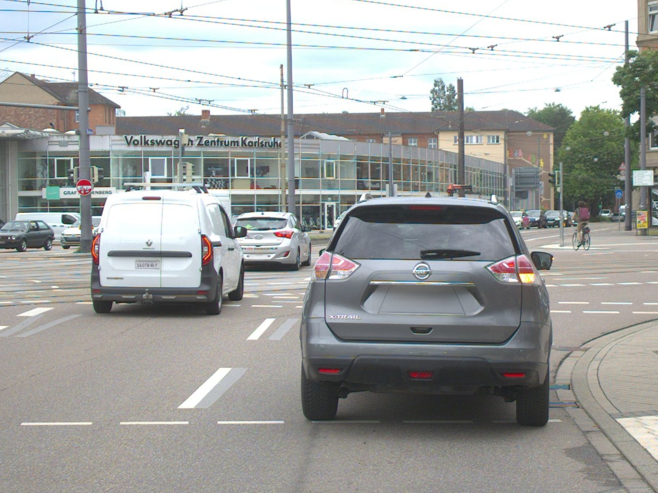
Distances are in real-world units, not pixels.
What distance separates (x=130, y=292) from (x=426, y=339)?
10823mm

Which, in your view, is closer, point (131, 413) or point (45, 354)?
point (131, 413)

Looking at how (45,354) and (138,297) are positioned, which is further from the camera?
(138,297)

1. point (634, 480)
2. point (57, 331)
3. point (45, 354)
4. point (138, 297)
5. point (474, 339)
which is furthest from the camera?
point (138, 297)

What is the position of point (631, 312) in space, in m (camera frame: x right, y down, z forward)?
(4.56, 0.99, 22.17)

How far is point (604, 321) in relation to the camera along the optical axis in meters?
20.7

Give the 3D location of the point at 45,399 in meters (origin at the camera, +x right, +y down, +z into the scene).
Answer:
(-2.39, 1.28, 12.45)

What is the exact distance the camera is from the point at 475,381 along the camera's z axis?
31.7 feet

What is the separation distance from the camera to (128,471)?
893 cm

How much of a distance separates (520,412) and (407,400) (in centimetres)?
117

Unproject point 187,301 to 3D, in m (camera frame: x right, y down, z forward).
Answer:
(-1.92, 0.75, 20.12)

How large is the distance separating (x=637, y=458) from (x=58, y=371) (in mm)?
6824

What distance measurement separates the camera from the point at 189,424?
11103 mm

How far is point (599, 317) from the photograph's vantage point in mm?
21425

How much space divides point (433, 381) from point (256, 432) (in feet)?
4.90

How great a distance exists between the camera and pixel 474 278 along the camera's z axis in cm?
975

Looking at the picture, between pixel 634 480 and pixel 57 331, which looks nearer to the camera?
pixel 634 480

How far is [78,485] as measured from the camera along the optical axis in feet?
27.8

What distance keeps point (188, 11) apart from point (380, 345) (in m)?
21.8

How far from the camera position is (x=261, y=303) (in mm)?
23287

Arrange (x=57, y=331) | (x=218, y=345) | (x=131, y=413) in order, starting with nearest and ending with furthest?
(x=131, y=413) < (x=218, y=345) < (x=57, y=331)

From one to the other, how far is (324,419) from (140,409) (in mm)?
2323

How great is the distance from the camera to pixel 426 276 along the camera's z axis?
9.74 metres
